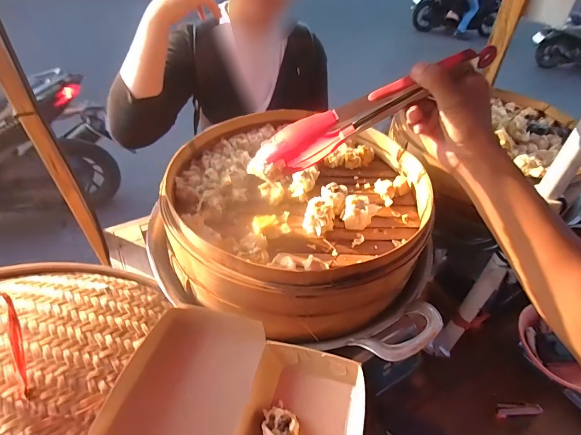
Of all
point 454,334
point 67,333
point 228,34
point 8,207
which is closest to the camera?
point 67,333

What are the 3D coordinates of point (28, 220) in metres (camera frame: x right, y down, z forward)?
(-1.554, 0.017, 2.201)

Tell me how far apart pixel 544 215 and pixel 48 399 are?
510 mm

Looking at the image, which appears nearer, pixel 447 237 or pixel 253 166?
pixel 253 166

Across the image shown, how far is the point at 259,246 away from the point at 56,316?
240mm

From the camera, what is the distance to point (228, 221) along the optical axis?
50.3 centimetres

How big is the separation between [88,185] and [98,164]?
6.01 inches

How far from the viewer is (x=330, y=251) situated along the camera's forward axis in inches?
18.29

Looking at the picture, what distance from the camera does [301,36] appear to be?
83.7cm

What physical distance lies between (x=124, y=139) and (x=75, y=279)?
0.35 m

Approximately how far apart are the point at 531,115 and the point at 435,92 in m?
0.55

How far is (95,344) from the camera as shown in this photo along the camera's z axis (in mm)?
396

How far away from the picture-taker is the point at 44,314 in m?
0.41

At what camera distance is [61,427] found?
321 mm

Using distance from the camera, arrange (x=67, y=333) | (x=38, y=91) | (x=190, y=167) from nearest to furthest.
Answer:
(x=67, y=333)
(x=190, y=167)
(x=38, y=91)

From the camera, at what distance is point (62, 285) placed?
46.3cm

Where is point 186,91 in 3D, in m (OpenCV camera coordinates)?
(-0.237, -0.294, 0.818)

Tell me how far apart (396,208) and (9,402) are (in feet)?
1.63

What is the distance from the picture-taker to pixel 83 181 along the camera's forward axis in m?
2.22

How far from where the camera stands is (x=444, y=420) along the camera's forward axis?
604mm

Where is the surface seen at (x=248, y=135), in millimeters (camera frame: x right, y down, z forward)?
(-74, -149, 625)

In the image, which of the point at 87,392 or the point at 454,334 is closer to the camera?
the point at 87,392
